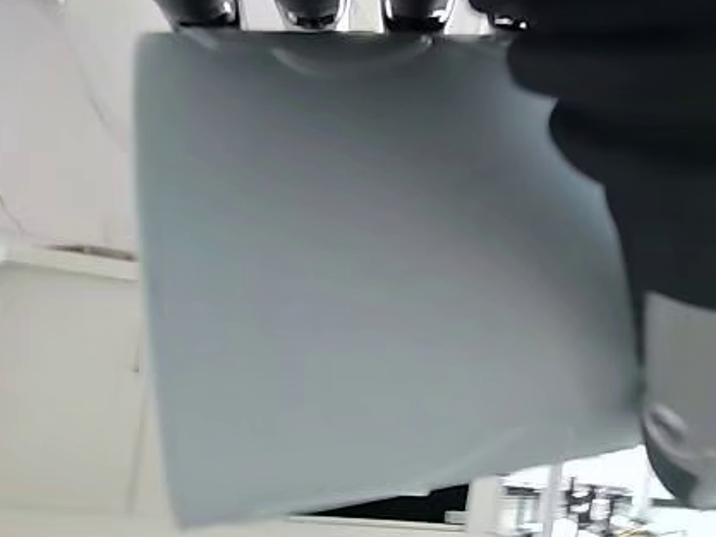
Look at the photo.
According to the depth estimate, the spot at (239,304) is 7.6 cm from the camera.
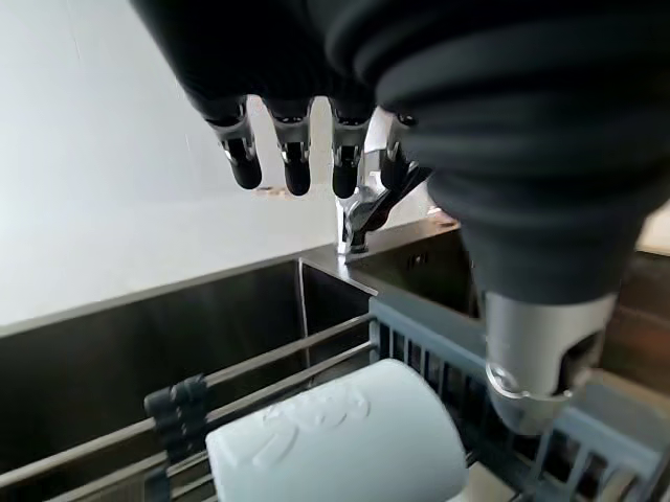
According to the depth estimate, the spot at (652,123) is 4.5 cm from the camera.
